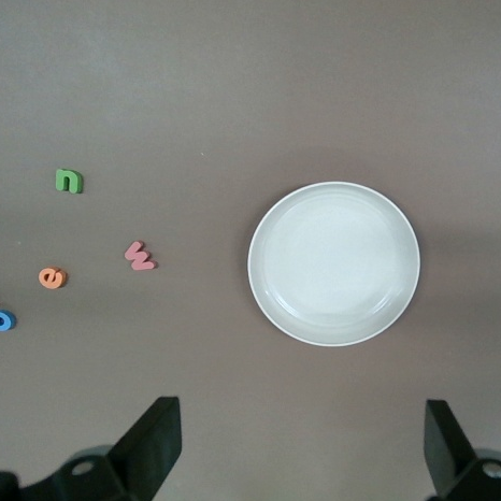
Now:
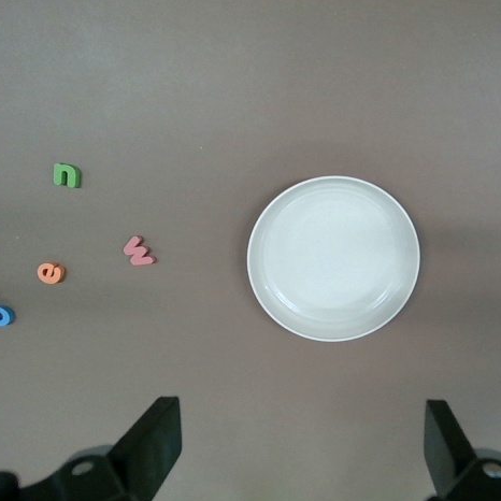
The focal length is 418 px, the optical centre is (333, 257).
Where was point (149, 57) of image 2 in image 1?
[151, 64]
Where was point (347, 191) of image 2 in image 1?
[348, 197]
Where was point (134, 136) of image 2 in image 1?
[136, 141]
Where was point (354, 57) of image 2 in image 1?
[354, 64]
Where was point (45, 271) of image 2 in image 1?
[47, 276]
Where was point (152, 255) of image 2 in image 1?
[153, 260]
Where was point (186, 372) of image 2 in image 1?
[187, 377]
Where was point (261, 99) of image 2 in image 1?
[262, 105]
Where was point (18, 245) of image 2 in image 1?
[20, 250]
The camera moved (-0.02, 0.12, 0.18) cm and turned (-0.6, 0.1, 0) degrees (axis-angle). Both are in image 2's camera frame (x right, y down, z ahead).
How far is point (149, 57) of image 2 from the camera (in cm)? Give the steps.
Same point in image 1: (151, 64)
Lens distortion: small
Corrected for the turn = (151, 64) rotated by (0.6, -0.1, 0) degrees = (149, 59)
Shift in y = 59 - 57 = 2 px, too small to triangulate
Depth by eye ≈ 43.3 cm
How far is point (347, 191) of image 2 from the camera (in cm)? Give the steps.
Same point in image 1: (348, 197)
Lens distortion: small
Corrected for the turn = (348, 197) rotated by (0.6, -0.1, 0) degrees = (347, 193)
Shift in y = 193 - 191 = 2 px, too small to triangulate
Depth by eye ≈ 47.2 cm
